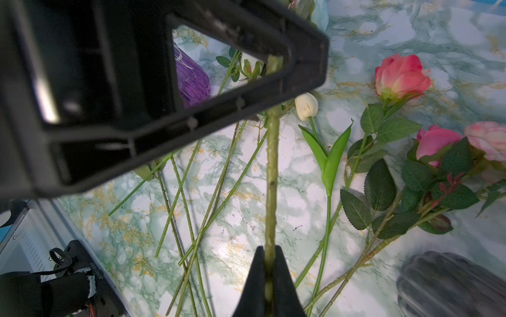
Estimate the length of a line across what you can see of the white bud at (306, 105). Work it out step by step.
Actual size ≈ 3.7 cm
Endpoints: (296, 110), (317, 101)
Apparent size = √((317 − 296)² + (110 − 101)²) = 23 px
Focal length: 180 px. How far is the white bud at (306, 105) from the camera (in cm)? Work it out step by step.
Depth = focal length × actual size ÷ apparent size = 180 × 3.7 ÷ 23 = 29.0 cm
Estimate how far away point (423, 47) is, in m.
0.297
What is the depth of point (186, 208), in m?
0.318
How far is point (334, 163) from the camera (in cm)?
27.2
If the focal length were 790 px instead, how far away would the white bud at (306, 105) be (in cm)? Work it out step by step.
Depth = focal length × actual size ÷ apparent size = 790 × 3.7 ÷ 23 = 127.1 cm
